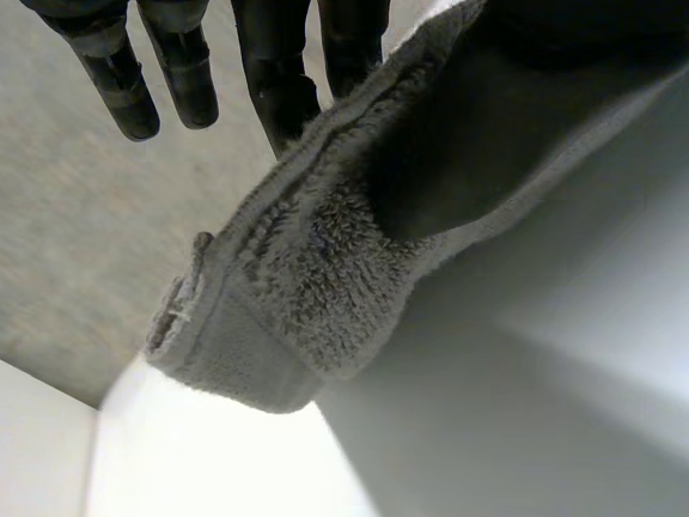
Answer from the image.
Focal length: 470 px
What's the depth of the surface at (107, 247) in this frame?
Roughly 63.8 centimetres.

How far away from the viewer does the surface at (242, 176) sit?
Close to 69.4 centimetres.

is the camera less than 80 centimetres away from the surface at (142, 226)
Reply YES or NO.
YES

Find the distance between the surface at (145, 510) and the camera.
Somewhere near 37.5 centimetres.

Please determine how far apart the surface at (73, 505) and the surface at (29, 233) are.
Roughly 33.9 centimetres in a straight line.

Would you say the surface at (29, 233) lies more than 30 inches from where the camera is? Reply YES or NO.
NO

